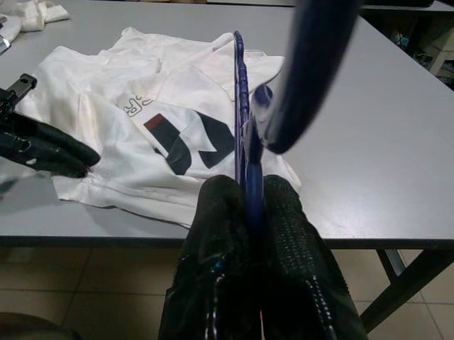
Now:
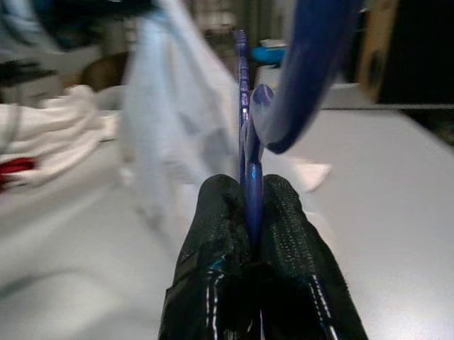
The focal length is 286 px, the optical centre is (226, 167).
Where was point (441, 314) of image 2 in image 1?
[374, 174]
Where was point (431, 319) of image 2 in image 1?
[366, 178]
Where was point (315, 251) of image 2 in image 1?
on the gripper
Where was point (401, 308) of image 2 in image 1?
[342, 172]
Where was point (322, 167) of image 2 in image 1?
[276, 58]
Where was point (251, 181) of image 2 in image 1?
on the gripper
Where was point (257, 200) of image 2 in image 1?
on the gripper
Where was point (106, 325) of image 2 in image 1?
[54, 204]
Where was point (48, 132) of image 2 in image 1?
out of view
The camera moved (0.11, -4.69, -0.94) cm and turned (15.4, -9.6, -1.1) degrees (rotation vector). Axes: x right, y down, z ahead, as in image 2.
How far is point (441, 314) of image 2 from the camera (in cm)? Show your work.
In image 1: (374, 174)
Lens distortion: small
Corrected for the turn = (374, 174) rotated by (-15.4, 9.6, 1.1) degrees = (450, 263)
Shift in y = 263 - 314 = -51 px
Pixels from centre = 263 - 167 = 96 px
Depth = (focal length * move down - pixels from centre * move ahead) / shift = (286 * (-4.69) - 96 * (-0.94)) / (-51) = (-1341.34 - (-90.24)) / (-51) = -1251.1 / (-51) = 24.5 cm
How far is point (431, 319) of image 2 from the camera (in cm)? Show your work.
In image 1: (366, 178)
Lens distortion: small
Corrected for the turn = (366, 178) rotated by (-15.4, 9.6, 1.1) degrees = (440, 267)
Shift in y = 267 - 319 = -52 px
Pixels from centre = 267 - 167 = 100 px
Depth = (focal length * move down - pixels from centre * move ahead) / shift = (286 * (-4.69) - 100 * (-0.94)) / (-52) = (-1341.34 - (-94)) / (-52) = -1247.34 / (-52) = 24.0 cm
